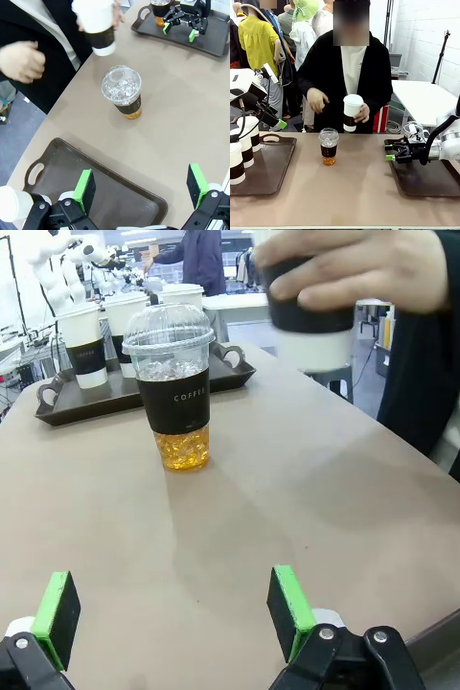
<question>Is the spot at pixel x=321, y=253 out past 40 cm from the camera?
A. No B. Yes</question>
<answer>A</answer>
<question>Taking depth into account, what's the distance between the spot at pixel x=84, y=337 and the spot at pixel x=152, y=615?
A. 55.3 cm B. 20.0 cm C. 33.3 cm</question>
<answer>A</answer>
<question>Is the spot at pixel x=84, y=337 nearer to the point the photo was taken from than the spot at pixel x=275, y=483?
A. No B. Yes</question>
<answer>A</answer>
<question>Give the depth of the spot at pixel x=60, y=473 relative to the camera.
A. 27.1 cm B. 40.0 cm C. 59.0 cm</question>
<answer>B</answer>
